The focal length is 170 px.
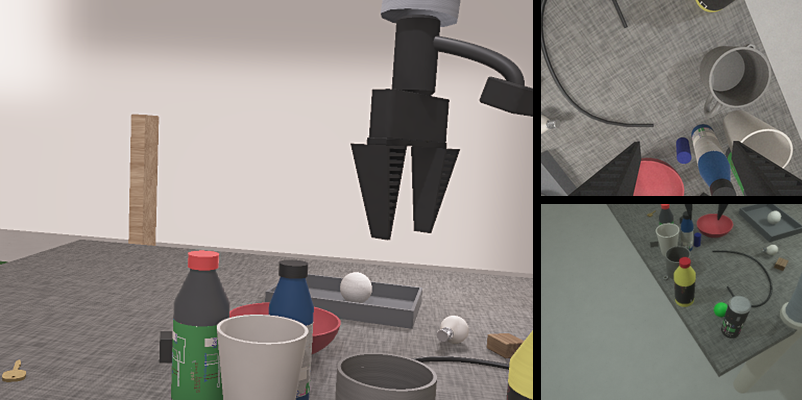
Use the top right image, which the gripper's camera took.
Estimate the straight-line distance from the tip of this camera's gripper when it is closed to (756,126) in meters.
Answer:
0.15

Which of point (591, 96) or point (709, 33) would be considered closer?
point (709, 33)

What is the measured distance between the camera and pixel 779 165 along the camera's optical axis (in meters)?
0.25

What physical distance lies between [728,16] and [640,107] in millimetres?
224

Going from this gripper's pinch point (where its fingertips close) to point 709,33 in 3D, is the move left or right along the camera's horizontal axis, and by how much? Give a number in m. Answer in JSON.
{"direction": "right", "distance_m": 0.052}

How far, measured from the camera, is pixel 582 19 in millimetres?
278

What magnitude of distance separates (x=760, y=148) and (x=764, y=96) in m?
0.10

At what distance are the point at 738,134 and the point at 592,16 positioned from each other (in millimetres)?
299

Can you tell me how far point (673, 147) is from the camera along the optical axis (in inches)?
13.96

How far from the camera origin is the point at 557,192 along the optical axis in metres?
0.39

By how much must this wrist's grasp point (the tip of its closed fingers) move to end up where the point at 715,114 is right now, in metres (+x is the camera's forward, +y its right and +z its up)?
(0.114, 0.054, 0.019)

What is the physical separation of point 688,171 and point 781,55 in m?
0.99

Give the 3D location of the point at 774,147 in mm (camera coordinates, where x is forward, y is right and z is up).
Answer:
(272, 168, -81)

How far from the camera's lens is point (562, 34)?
28.5cm

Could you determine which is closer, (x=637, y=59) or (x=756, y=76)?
(x=756, y=76)

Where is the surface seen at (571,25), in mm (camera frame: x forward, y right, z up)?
(281, -167, 122)

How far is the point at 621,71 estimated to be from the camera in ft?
1.00

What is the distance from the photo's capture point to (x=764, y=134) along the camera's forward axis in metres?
0.30

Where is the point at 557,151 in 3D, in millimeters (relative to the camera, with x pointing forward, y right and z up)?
(357, -242, -114)

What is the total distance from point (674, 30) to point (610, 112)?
19.7 centimetres

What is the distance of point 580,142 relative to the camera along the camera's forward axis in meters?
0.35

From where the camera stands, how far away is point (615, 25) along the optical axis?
0.922ft

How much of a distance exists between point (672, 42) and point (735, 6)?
116 mm

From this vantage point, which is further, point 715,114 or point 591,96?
point 591,96
